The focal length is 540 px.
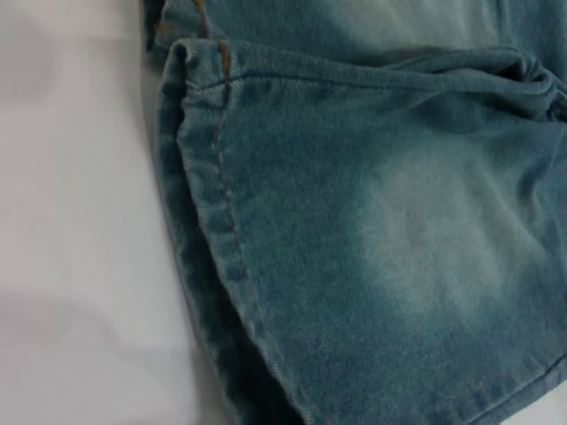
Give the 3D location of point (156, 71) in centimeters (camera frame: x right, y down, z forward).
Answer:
(-4.0, -4.8, 18.1)

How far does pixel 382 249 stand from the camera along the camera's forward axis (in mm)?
237

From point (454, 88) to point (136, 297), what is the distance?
174mm

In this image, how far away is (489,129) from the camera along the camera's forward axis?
304mm

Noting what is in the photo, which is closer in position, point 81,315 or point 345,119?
point 81,315

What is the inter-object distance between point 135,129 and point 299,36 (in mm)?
96

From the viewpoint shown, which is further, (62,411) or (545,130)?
(545,130)

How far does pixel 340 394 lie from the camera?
20.6 cm

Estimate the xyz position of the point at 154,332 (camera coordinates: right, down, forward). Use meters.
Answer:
(-0.038, 0.036, 0.166)

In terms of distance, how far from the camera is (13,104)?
150 mm

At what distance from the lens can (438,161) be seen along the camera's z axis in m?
0.277

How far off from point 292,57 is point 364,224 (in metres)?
0.078

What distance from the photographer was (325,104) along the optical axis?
0.215 metres

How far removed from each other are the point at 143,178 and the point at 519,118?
0.783 feet

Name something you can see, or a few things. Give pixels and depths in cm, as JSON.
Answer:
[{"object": "faded denim", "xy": [416, 230], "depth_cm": 25.8}, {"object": "hems", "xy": [205, 195], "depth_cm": 17.9}]

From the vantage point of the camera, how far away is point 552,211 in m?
0.362

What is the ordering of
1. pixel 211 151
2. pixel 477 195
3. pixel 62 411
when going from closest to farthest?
1. pixel 62 411
2. pixel 211 151
3. pixel 477 195

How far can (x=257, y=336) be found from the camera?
0.604ft
